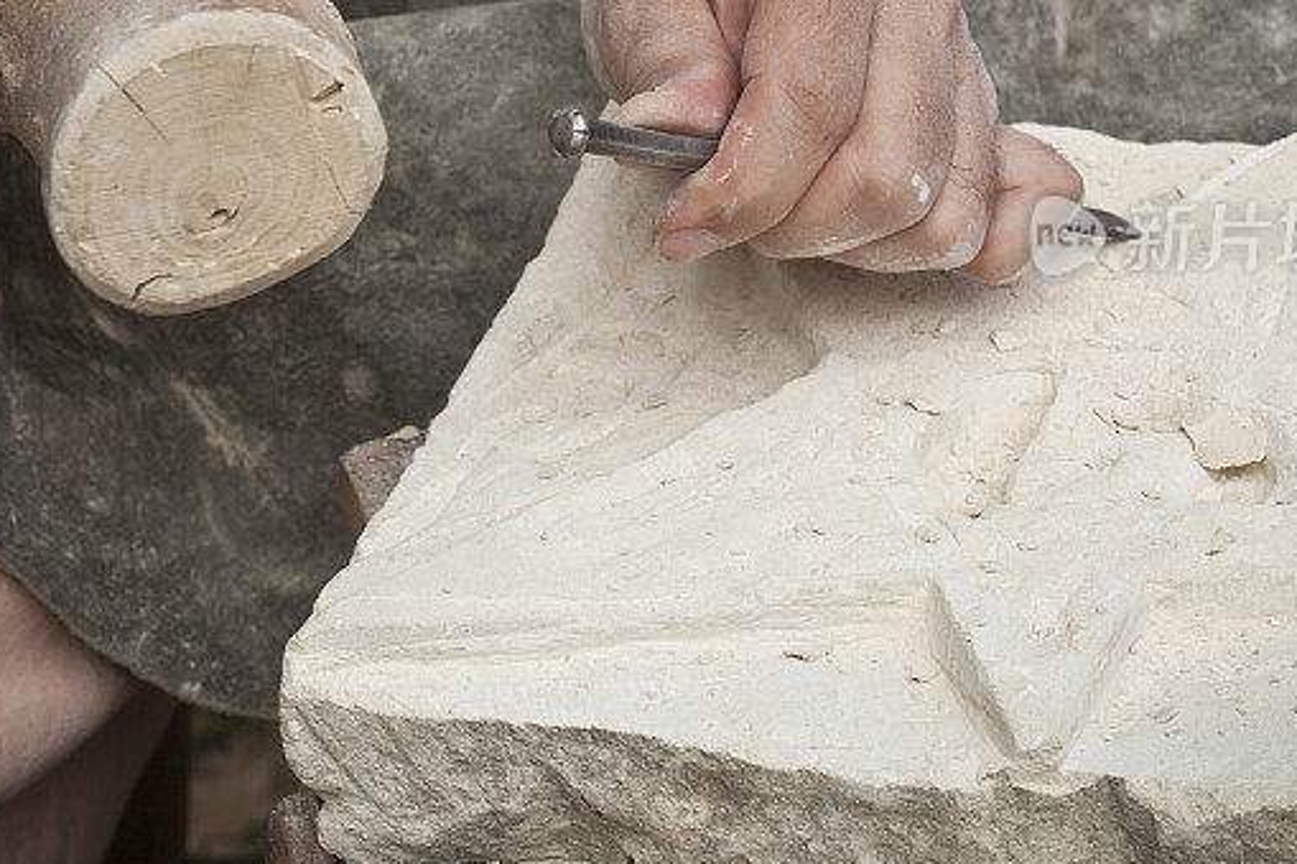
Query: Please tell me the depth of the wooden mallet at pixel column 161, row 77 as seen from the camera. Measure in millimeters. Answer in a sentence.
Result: The camera is separated from the wooden mallet at pixel column 161, row 77 by 759 mm.
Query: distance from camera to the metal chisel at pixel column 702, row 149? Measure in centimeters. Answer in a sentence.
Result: The range from the camera to the metal chisel at pixel column 702, row 149 is 87.8 cm.
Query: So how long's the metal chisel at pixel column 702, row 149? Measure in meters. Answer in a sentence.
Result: Judging from the image, the metal chisel at pixel column 702, row 149 is about 0.164 m long.
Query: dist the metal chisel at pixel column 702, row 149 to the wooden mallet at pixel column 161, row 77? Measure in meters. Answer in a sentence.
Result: From the metal chisel at pixel column 702, row 149 to the wooden mallet at pixel column 161, row 77 it is 0.181 m.
